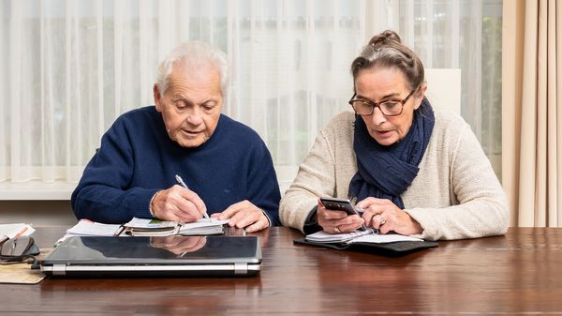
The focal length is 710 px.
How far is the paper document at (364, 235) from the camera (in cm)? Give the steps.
Edges: (305, 238), (415, 236)
True size ~ 26.3 cm
Apparent size = sqrt((415 - 305)**2 + (238 - 236)**2) = 110 px
Depth = focal length * true size / apparent size = 710 * 26.3 / 110 = 169.8 cm
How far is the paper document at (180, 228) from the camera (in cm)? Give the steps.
Edges: (124, 227), (224, 227)
True size ~ 25.2 cm
Apparent size = 224 - 124 = 100 px
Depth = focal length * true size / apparent size = 710 * 25.2 / 100 = 178.9 cm
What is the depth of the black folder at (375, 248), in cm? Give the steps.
Edges: (293, 243), (437, 246)
True size ~ 32.4 cm
Apparent size = sqrt((437 - 293)**2 + (246 - 243)**2) = 144 px
Depth = focal length * true size / apparent size = 710 * 32.4 / 144 = 159.8 cm
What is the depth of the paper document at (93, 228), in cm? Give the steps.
Edges: (71, 227), (121, 229)
True size ~ 12.5 cm
Apparent size = sqrt((121 - 71)**2 + (229 - 227)**2) = 50 px
Depth = focal length * true size / apparent size = 710 * 12.5 / 50 = 177.5 cm
